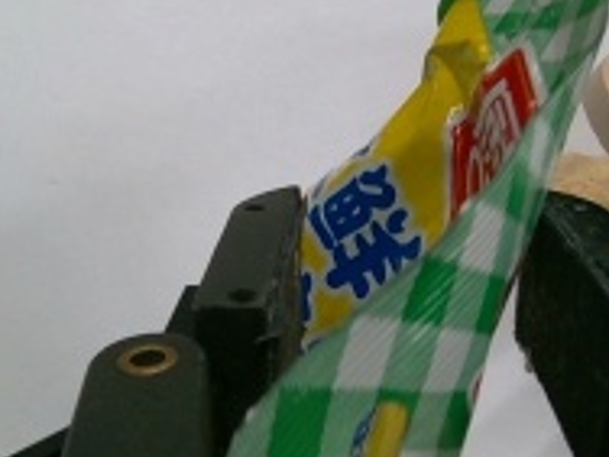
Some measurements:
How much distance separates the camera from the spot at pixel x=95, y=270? 268 mm.
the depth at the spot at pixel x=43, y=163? 287 mm.
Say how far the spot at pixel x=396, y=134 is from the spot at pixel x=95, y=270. 180 mm.
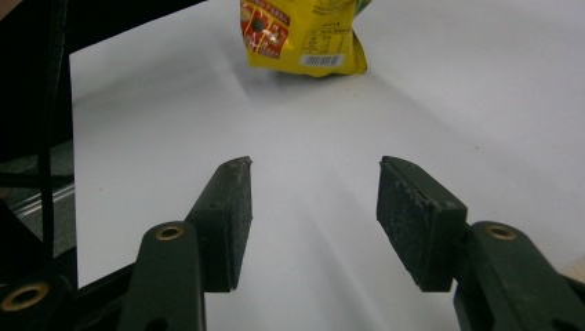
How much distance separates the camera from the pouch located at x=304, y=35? 211 mm.
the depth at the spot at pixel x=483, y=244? 63 mm.
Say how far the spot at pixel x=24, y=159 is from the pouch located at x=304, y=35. 1471 mm.
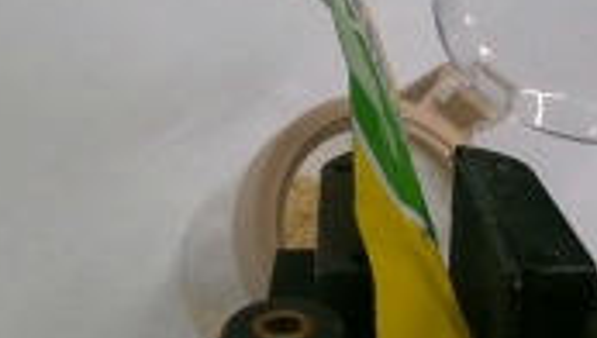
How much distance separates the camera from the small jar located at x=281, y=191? 198 mm.
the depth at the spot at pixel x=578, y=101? 207 mm.
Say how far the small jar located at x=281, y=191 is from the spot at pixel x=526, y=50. 79 mm.
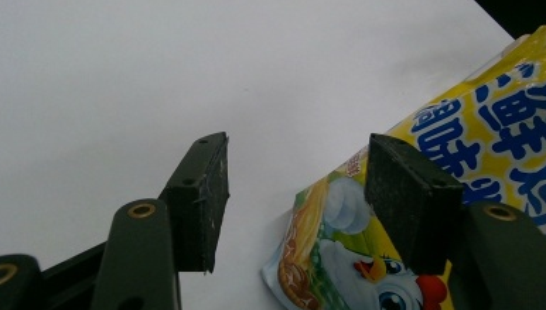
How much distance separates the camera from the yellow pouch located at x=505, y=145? 106 mm.
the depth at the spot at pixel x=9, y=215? 153 mm.
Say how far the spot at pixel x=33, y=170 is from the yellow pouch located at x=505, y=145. 221 mm.
